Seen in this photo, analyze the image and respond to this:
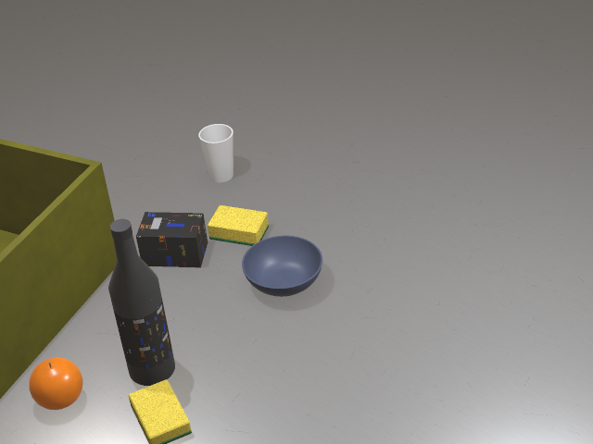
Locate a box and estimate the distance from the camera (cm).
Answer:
(172, 239), 179.1 cm

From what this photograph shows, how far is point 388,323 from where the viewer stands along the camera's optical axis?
66.40 inches

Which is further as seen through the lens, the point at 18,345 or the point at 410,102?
the point at 410,102

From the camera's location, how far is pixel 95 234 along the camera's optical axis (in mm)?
1758

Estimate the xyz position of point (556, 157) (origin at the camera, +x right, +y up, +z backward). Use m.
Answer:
(0.525, 0.130, -2.025)

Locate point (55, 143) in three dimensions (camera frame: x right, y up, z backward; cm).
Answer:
(-52.5, 17.0, -218.1)

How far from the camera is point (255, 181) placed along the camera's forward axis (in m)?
2.026

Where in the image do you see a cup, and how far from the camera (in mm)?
(218,151), 1973 mm

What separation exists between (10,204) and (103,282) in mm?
247

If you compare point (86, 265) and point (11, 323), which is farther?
point (86, 265)

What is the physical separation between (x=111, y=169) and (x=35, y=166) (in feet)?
1.035

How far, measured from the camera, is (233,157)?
6.619 feet

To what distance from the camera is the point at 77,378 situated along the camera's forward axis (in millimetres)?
1559

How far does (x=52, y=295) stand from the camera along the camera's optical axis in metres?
1.677

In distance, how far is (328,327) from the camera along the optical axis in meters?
1.687

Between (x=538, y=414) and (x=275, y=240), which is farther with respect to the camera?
(x=275, y=240)

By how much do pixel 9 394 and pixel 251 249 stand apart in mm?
477

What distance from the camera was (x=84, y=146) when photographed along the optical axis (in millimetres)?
2165

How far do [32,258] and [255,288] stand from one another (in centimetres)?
39.3
